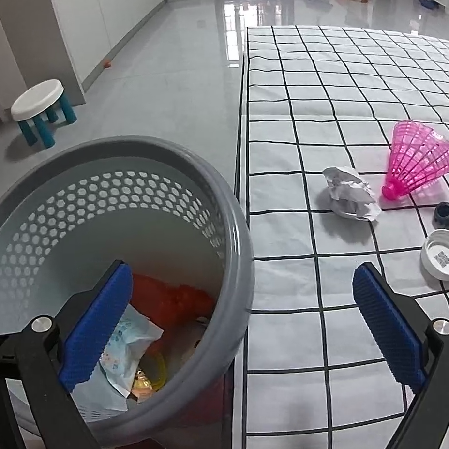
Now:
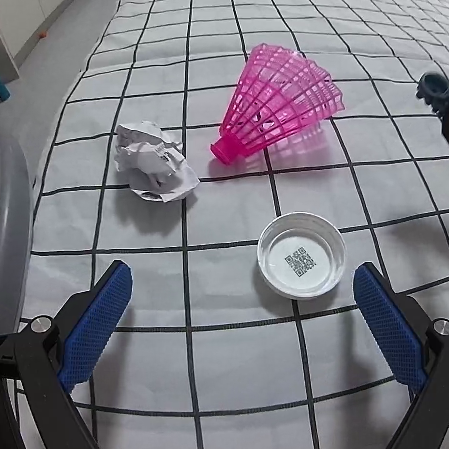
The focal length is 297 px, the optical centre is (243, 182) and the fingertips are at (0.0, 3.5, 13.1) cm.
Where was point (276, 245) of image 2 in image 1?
[429, 250]
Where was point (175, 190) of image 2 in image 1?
[369, 214]
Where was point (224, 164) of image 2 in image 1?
[388, 199]
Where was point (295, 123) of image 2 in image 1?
[433, 175]
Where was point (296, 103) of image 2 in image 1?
[436, 163]
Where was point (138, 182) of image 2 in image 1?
[340, 208]
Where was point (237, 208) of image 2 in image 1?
[402, 228]
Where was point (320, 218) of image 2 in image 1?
out of view
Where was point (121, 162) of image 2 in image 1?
[339, 193]
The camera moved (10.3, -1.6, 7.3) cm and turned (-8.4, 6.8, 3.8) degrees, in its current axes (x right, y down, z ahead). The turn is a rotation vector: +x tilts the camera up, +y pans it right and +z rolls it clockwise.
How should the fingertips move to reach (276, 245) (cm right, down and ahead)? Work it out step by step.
In image 1: (429, 250)
Lens distortion: too large to triangulate
Estimated depth ~ 13.7 cm
Right of the camera = (x - centre x) * depth / focal length = (276 - 243) * 13.7 / 297 = 1.5 cm
Down from the camera = (y - centre y) * depth / focal length = (245 - 182) * 13.7 / 297 = 2.9 cm
Offset = (right, down, depth) - fingertips = (1.5, 2.9, 13.7) - (0.0, 3.5, 13.1) = (1.5, -0.6, 0.6) cm
Would the fingertips close on that exact spot? maybe
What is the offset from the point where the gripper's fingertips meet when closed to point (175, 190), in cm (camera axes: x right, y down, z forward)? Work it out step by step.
In image 1: (369, 214)
Lens distortion: too large to triangulate
Estimated depth ~ 14.3 cm
Right of the camera = (x - centre x) * depth / focal length = (175 - 243) * 14.3 / 297 = -3.3 cm
Down from the camera = (y - centre y) * depth / focal length = (190 - 182) * 14.3 / 297 = 0.4 cm
Offset = (right, down, depth) - fingertips = (-3.3, 0.4, 14.3) - (0.0, 3.5, 13.1) = (-3.3, -3.1, 1.2) cm
Would the fingertips close on that exact spot? no
